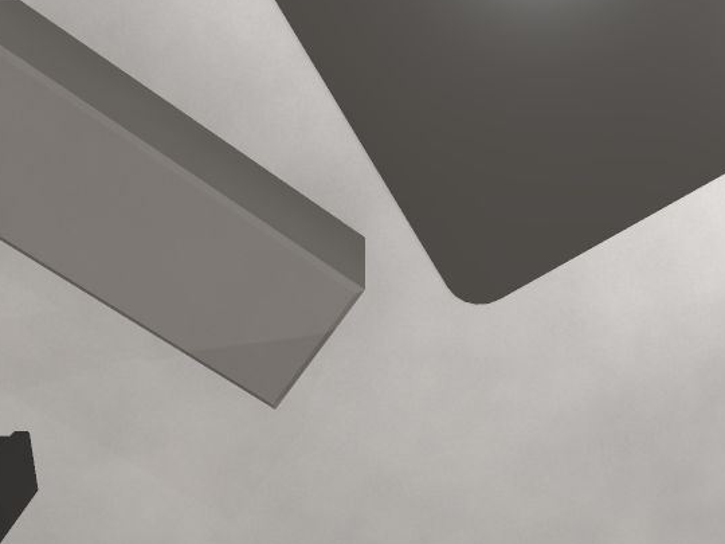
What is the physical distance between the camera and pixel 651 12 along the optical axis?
20.2 centimetres

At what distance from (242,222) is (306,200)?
4.3 cm

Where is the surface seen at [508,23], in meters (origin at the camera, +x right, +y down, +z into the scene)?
(0.037, -0.063, 0.203)

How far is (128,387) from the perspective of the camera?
9.25 inches

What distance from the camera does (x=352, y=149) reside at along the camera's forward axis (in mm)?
214

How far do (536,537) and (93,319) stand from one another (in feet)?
0.484

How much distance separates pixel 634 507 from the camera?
0.247 m

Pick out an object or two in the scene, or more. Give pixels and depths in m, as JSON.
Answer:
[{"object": "block", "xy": [112, 190], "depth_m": 0.170}]

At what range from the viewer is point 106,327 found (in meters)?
0.230

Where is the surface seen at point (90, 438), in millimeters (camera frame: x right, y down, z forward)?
(-78, 48, 240)

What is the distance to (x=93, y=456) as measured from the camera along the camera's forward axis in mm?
242

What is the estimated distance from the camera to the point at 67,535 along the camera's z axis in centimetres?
25.0

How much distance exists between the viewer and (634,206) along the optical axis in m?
0.217
